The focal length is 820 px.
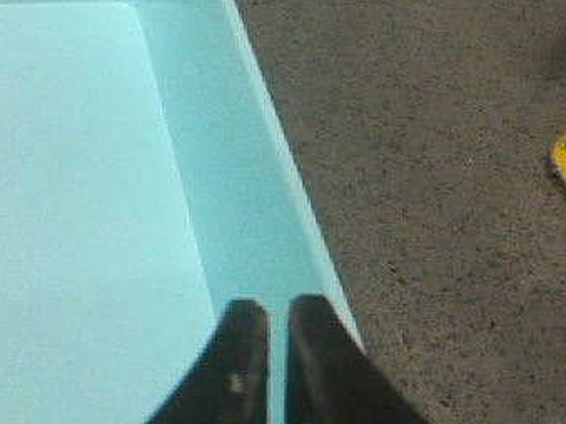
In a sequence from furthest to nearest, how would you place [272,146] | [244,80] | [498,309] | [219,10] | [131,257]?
[498,309] > [131,257] > [219,10] > [244,80] > [272,146]

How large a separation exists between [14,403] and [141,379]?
0.141 ft

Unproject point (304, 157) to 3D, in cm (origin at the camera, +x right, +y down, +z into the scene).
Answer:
(1.0, -2.6, 38.6)

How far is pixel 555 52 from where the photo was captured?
0.48 meters

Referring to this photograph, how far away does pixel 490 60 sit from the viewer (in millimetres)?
462

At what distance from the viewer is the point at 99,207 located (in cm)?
34.0

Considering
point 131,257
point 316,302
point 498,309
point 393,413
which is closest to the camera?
point 393,413

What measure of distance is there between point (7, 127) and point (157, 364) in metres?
0.13

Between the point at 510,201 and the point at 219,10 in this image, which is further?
the point at 510,201

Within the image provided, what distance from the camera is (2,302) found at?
30.6cm

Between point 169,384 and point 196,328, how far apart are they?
0.081ft

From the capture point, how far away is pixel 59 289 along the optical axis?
31.3cm

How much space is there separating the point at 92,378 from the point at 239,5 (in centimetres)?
23.7

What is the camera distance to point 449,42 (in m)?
0.47

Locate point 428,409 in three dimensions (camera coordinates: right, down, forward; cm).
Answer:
(5.5, 7.4, 31.7)

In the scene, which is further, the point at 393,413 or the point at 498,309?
the point at 498,309

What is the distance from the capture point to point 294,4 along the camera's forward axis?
0.46 meters

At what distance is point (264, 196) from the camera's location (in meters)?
0.25

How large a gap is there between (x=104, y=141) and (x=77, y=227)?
0.05 m

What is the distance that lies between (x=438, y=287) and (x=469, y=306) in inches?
0.59

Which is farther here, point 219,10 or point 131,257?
point 131,257

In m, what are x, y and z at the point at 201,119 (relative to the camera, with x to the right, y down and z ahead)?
(-0.032, -0.036, 0.319)

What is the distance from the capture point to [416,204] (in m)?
0.38
